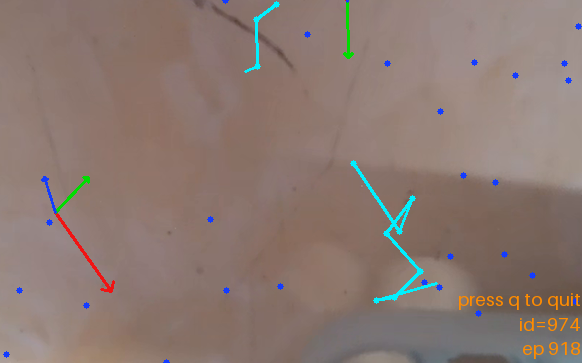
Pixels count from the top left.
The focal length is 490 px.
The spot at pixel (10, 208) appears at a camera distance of 107 millimeters.
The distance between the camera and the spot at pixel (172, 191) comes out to 102 millimeters.
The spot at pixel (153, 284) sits 105 millimeters from the camera.
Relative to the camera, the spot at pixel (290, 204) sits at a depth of 99 millimeters.
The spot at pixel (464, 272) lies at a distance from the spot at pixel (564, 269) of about 18 millimeters.
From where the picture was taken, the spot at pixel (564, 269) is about 93 millimeters away.
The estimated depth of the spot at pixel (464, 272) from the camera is 96 millimeters.
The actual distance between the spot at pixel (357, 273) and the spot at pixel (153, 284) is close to 44 millimeters.
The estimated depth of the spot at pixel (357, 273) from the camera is 99 millimeters.
